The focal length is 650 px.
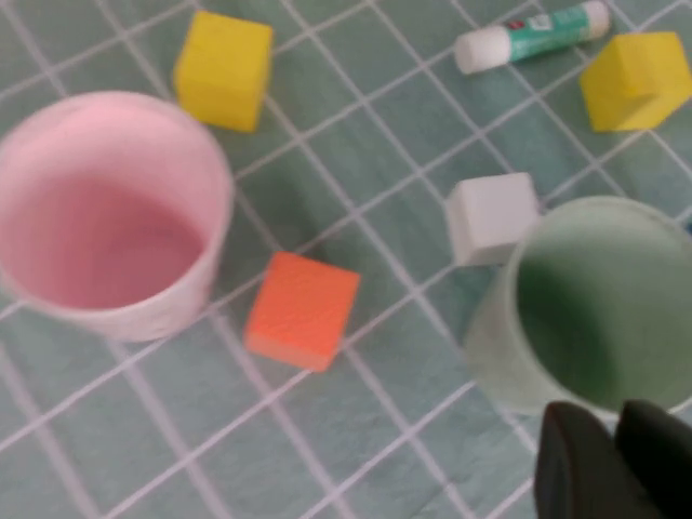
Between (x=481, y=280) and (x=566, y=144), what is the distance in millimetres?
97

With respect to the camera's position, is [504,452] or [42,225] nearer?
[42,225]

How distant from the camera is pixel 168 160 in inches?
10.04

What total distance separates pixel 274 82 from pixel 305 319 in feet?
0.473

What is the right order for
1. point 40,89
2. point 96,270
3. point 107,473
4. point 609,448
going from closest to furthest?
point 609,448 < point 107,473 < point 96,270 < point 40,89

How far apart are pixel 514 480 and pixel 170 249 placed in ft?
0.614

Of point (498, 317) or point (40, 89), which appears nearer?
point (498, 317)

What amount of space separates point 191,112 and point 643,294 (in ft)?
0.722

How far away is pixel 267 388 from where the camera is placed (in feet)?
0.947

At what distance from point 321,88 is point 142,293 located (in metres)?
0.143

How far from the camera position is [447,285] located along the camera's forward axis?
0.317 metres

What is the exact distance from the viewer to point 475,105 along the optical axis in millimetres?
357

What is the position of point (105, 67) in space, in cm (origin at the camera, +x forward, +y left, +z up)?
(33.6, 11.9, 10.2)

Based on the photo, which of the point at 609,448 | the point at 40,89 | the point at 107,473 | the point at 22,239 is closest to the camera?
the point at 609,448

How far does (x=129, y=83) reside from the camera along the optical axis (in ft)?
1.097

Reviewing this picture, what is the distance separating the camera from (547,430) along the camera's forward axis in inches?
4.28

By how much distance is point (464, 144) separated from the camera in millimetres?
347

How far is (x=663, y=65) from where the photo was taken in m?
0.334

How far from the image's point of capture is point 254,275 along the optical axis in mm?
306

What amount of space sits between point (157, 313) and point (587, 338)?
0.189 m

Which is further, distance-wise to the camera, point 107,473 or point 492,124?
point 492,124

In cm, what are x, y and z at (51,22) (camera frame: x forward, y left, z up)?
(34.0, 14.8, 12.7)

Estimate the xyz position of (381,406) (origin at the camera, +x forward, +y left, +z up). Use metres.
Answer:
(0.293, -0.019, -0.062)
